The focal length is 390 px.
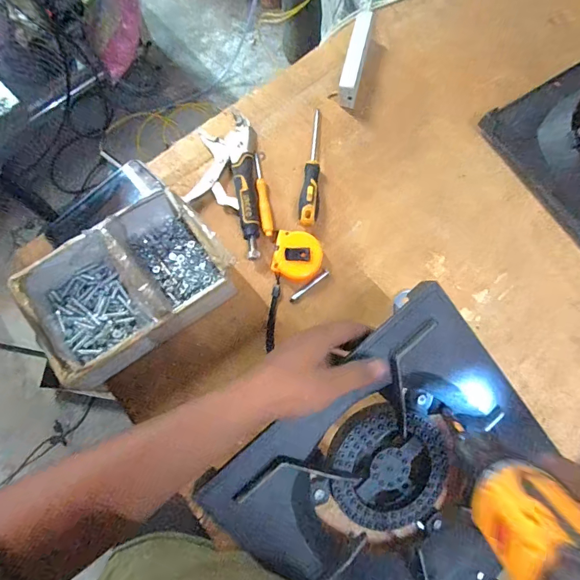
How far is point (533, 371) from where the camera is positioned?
1.655 ft

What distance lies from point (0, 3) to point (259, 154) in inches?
46.09

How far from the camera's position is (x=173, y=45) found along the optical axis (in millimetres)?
1620

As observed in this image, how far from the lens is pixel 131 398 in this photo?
1.627 ft

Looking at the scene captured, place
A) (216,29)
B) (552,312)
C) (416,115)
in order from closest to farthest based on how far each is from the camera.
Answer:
(552,312), (416,115), (216,29)

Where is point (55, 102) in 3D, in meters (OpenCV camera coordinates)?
(-0.811, -0.649, 1.358)

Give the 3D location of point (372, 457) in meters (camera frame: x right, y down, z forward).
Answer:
(0.089, 0.181, 0.424)

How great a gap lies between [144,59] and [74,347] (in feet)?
4.32

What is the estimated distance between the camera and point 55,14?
1.26 meters

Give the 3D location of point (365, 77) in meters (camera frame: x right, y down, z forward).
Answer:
(0.117, -0.331, 0.612)

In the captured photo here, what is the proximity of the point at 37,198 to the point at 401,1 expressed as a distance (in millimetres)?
1418

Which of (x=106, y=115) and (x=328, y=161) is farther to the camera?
(x=106, y=115)

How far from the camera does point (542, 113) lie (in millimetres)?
569

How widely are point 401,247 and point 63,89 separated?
139.2cm

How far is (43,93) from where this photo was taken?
4.398ft

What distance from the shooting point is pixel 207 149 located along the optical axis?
0.59 metres

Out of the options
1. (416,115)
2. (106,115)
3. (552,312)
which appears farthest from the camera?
(106,115)

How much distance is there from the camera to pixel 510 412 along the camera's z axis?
1.337ft

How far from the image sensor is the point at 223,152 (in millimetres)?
569

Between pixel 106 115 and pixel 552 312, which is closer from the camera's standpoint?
pixel 552 312

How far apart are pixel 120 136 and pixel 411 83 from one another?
4.203ft

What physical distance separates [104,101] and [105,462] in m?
1.51
